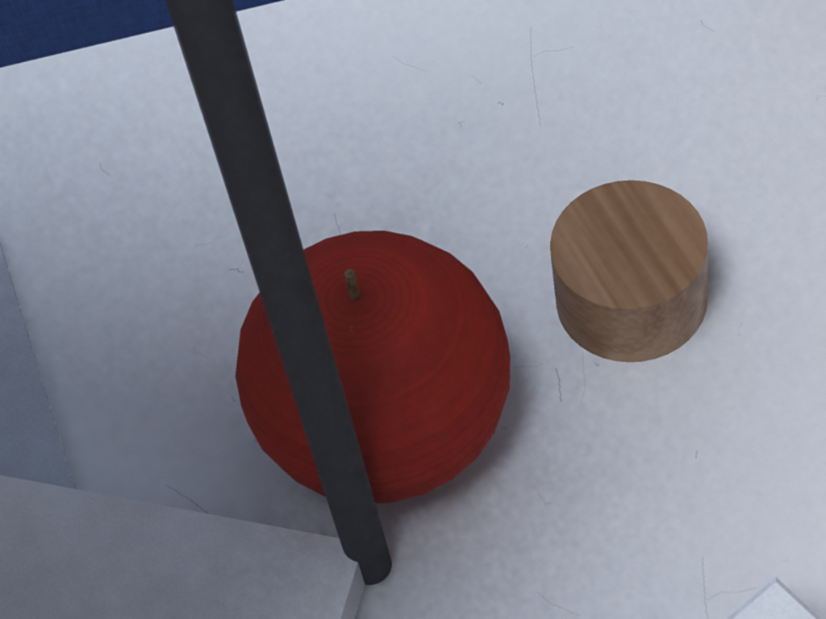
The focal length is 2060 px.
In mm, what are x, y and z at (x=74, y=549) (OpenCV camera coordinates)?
(-86, 61, 524)

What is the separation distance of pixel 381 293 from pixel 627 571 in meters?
0.096

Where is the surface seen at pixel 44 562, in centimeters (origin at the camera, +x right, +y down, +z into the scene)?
(-9.3, 6.4, 52.3)

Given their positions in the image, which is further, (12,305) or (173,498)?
(12,305)

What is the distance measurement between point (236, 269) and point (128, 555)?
100 millimetres

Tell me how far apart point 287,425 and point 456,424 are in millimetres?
41

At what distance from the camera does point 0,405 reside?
56.6cm

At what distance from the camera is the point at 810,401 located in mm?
540

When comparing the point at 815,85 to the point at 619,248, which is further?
the point at 815,85

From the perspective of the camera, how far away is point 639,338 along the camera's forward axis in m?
0.543

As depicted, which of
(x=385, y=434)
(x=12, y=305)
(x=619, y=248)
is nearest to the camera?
(x=385, y=434)

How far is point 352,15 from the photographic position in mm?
633

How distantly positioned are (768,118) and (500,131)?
3.04 inches

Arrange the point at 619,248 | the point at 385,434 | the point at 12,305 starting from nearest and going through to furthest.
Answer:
the point at 385,434 → the point at 619,248 → the point at 12,305

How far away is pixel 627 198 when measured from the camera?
0.550 m

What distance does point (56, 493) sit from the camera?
0.534 metres

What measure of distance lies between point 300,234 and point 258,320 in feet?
0.280

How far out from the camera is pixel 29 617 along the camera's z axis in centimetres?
51.5

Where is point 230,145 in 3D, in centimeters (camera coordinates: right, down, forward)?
(-3.3, -3.0, 37.3)

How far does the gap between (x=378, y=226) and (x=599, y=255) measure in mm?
75

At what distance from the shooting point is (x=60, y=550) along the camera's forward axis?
524mm

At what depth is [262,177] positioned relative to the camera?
382 mm
